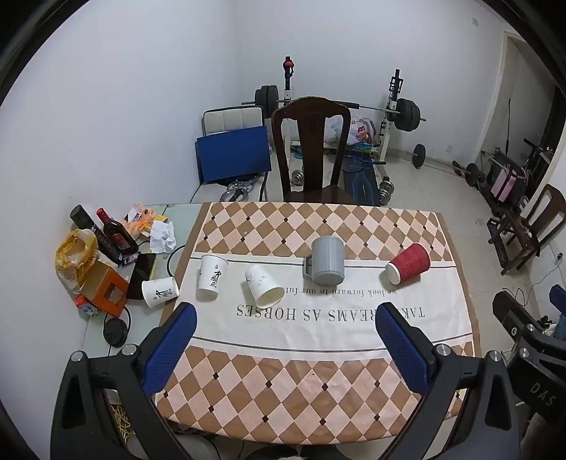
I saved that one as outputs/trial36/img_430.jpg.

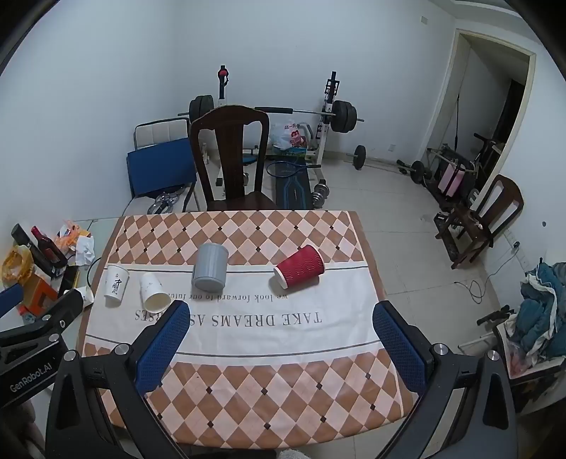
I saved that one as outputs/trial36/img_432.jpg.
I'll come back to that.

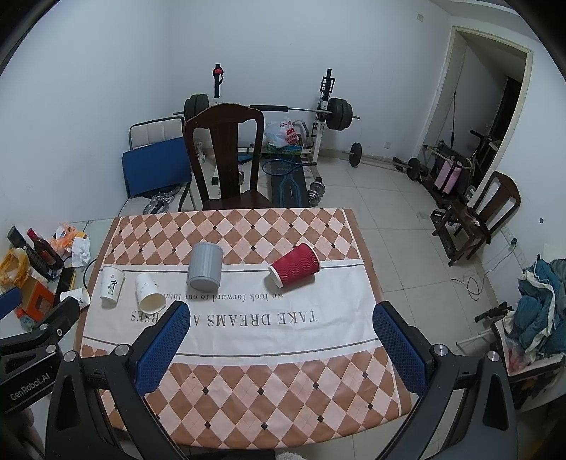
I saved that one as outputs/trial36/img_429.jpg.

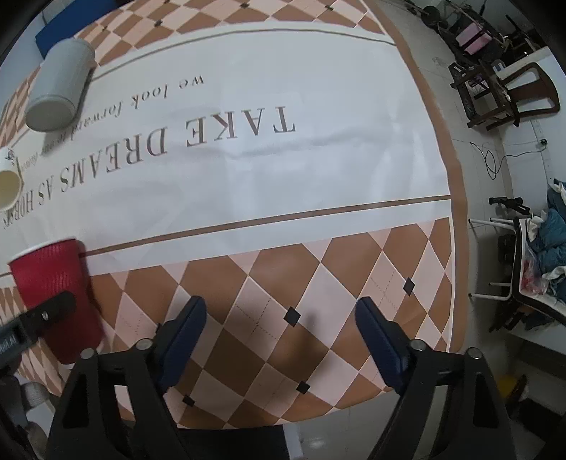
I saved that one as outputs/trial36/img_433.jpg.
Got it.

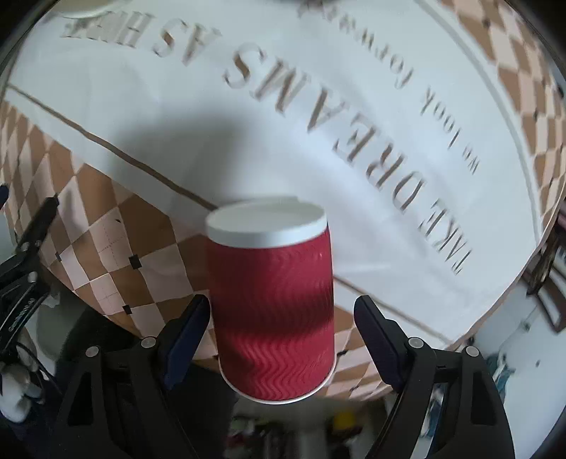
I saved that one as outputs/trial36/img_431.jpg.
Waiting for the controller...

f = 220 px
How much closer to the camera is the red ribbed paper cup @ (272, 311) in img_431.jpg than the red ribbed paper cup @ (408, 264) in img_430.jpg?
39.6 cm
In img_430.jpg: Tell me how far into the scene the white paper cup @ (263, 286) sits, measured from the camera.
around 46.8 cm
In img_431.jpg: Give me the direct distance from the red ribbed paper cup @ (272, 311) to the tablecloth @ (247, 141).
around 8.5 cm
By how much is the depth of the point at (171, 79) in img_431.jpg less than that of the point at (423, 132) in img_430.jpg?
185.4 cm
